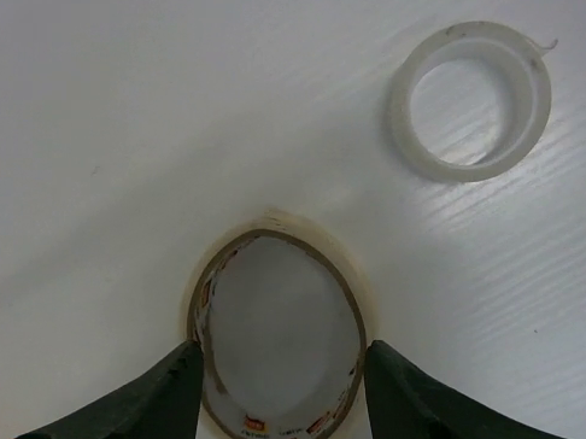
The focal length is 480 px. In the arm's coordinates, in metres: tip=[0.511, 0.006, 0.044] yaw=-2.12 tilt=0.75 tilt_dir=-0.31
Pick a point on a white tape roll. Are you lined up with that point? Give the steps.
White tape roll: pixel (493, 44)
Spot straight below the gripper: (311, 318)
Offset right in the image ≈ 0.067 m
Offset up in the image ≈ 0.102 m
Image right, in the arm's axes = (cos(yaw), sin(yaw)) = (cos(-2.12), sin(-2.12)) = (-0.522, -0.853)
Image up, in the arm's axes = (-sin(yaw), cos(yaw)) = (0.853, -0.522)
Move = offset right × image right + offset up × image up = 0.067 × (-0.522, -0.853) + 0.102 × (0.853, -0.522) = (0.052, -0.110) m
New position = tip + move = (0.511, 0.006) + (0.052, -0.110) = (0.563, -0.104) m
Length of the move = √(0.052² + (-0.110)²) = 0.122 m
Lined up (within 0.02 m)? 0.122 ≥ 0.02, so no
